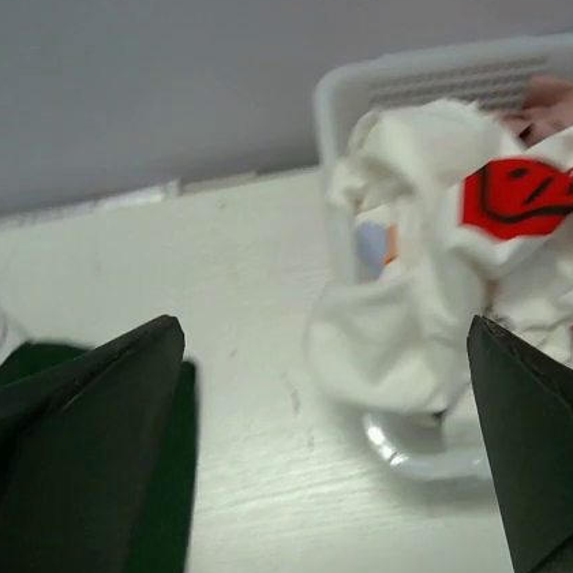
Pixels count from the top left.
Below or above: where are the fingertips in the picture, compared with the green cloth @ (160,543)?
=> Above
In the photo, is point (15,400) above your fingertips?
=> No
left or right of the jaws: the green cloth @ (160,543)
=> Left
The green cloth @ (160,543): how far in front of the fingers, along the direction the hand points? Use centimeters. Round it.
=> 1 cm
